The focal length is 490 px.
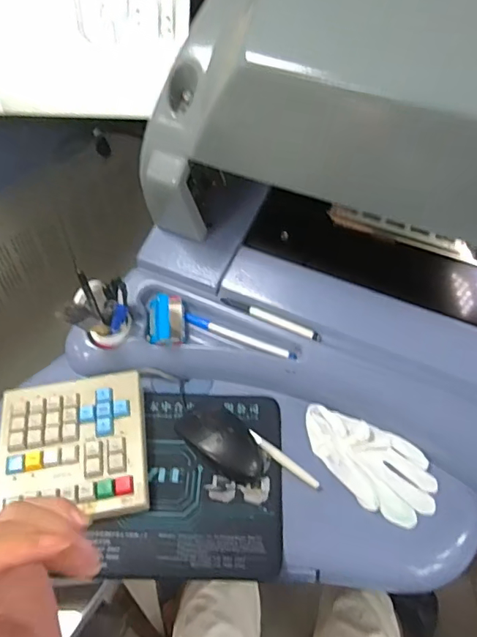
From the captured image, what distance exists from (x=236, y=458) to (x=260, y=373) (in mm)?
108

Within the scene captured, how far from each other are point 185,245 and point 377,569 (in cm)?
43.6

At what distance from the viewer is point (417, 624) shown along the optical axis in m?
1.01

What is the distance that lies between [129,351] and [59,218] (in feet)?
1.89

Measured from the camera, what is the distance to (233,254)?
0.63m

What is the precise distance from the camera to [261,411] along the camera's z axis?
1.923ft

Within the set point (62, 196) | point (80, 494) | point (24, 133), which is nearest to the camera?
point (80, 494)

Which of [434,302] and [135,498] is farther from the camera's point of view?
[434,302]

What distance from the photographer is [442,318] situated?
627 millimetres

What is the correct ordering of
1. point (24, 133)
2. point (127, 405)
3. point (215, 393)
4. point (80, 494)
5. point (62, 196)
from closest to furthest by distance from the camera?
point (80, 494) → point (127, 405) → point (215, 393) → point (24, 133) → point (62, 196)

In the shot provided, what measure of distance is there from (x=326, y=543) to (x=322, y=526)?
0.02 m

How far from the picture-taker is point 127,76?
2.165 ft

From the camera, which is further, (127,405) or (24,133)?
(24,133)

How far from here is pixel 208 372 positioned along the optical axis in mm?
609

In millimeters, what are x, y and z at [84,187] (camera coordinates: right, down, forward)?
(-343, -291, 1090)

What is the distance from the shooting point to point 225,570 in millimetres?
485

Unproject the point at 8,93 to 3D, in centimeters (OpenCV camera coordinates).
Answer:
(-31.1, -30.4, 66.0)

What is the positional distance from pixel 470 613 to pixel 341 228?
99.9 centimetres

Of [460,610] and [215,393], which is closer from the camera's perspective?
[215,393]

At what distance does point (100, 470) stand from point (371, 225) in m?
0.42

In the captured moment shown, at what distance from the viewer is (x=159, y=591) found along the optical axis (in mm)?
1115

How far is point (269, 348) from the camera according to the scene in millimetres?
586

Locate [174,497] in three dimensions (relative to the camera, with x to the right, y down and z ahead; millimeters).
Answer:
(-68, 190, 520)
